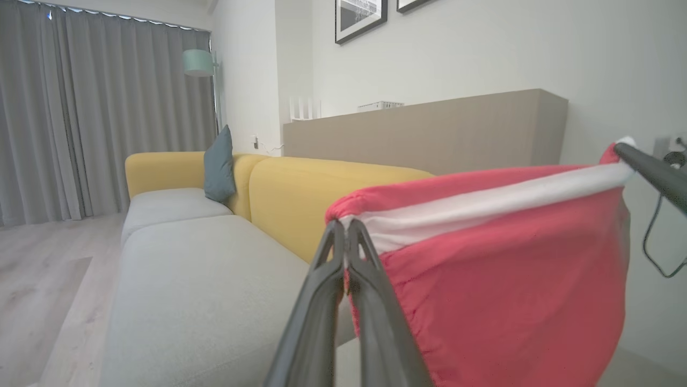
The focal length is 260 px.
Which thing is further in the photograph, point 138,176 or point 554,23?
point 138,176

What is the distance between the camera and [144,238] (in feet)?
3.547

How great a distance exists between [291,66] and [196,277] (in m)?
1.523

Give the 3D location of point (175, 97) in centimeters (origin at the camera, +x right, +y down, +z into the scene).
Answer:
(-193.7, -124.0, 296.0)

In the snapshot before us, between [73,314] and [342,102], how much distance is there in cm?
174.3

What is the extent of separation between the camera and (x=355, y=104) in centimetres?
154.7

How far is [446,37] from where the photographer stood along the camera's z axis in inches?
41.22

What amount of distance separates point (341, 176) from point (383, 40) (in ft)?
2.968

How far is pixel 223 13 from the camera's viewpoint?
8.465 feet

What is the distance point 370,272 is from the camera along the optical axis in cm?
7.7

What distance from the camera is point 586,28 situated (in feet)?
2.307

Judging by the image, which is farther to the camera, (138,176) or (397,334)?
(138,176)

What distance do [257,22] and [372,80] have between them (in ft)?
3.695

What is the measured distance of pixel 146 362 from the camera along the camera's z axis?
469 mm

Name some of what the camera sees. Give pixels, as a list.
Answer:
- garment [510, 279]

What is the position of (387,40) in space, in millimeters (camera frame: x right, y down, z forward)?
(219, -828, 1298)

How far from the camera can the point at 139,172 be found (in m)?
2.211
